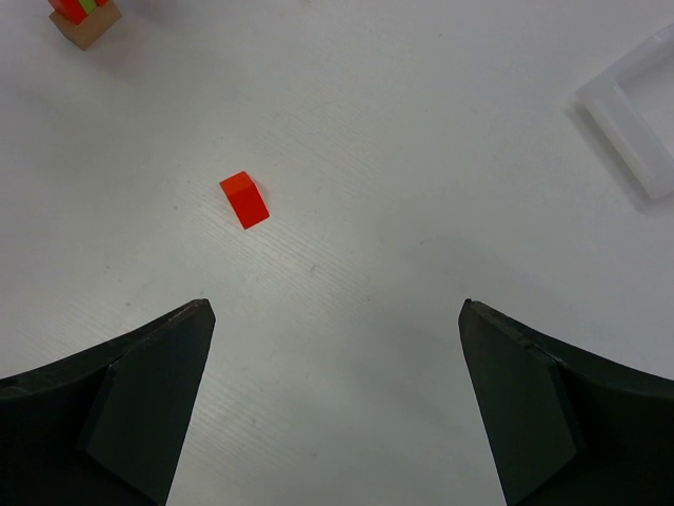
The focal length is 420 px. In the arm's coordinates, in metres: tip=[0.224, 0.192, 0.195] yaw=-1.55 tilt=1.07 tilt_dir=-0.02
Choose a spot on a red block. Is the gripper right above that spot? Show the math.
Red block: at (239, 189)
Going straight down, the gripper lands at: (318, 327)
Error right in the image ≈ -0.065 m
Error up in the image ≈ 0.109 m
Image right, in the arm's axes = (cos(yaw), sin(yaw)) = (cos(-1.55), sin(-1.55)) = (0.021, -1.000)
Image up, in the arm's axes = (-sin(yaw), cos(yaw)) = (1.000, 0.021)
Move = error right · image right + error up · image up = -0.065 · (0.021, -1.000) + 0.109 · (1.000, 0.021) = (0.108, 0.067) m
New position = tip + move = (0.224, 0.192) + (0.108, 0.067) = (0.332, 0.259) m
Distance to move = √(0.108² + 0.067²) = 0.127 m
Lined up (within 0.02 m)? 0.127 ≥ 0.02, so no
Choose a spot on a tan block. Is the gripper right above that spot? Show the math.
Tan block: at (82, 34)
Going straight down, the gripper lands at: (318, 327)
Error right in the image ≈ -0.211 m
Error up in the image ≈ 0.253 m
Image right, in the arm's axes = (cos(yaw), sin(yaw)) = (cos(-1.55), sin(-1.55)) = (0.021, -1.000)
Image up, in the arm's axes = (-sin(yaw), cos(yaw)) = (1.000, 0.021)
Move = error right · image right + error up · image up = -0.211 · (0.021, -1.000) + 0.253 · (1.000, 0.021) = (0.249, 0.216) m
New position = tip + move = (0.224, 0.192) + (0.249, 0.216) = (0.473, 0.408) m
Distance to move = √(0.249² + 0.216²) = 0.330 m
Lined up (within 0.02 m)? 0.330 ≥ 0.02, so no
